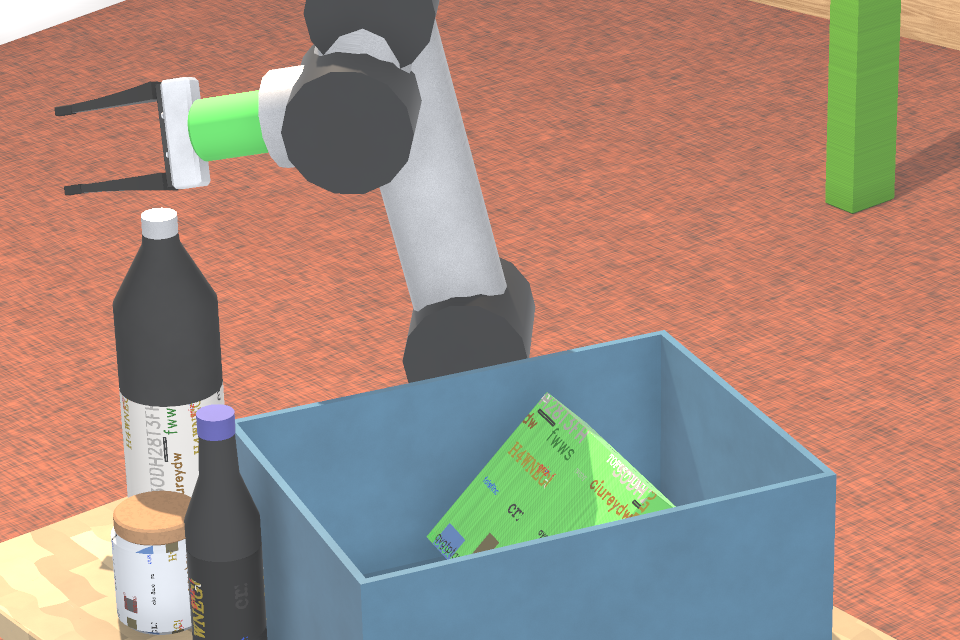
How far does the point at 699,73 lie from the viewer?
18.495 feet

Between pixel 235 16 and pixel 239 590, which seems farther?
pixel 235 16

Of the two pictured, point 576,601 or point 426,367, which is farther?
point 426,367

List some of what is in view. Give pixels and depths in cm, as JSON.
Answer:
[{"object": "bottle", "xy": [223, 539], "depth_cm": 242.5}]

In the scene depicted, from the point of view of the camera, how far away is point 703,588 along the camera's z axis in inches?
95.02

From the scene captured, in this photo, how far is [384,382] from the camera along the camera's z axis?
14.734ft

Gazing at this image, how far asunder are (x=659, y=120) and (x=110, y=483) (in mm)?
1563

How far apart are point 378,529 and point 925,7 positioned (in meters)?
3.33

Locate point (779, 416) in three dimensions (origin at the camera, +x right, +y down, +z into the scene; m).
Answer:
(0.421, 0.136, 4.361)

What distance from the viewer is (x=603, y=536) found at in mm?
2356

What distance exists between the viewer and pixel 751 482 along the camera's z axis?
2554 mm

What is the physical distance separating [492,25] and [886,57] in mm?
1151

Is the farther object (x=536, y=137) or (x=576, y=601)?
(x=536, y=137)

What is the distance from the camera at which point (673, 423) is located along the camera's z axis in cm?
267.8

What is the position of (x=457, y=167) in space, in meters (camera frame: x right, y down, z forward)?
(-0.019, -0.131, 2.661)

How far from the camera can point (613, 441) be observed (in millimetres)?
2690

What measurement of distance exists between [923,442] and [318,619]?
2.02 meters

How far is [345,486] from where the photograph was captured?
2596 millimetres
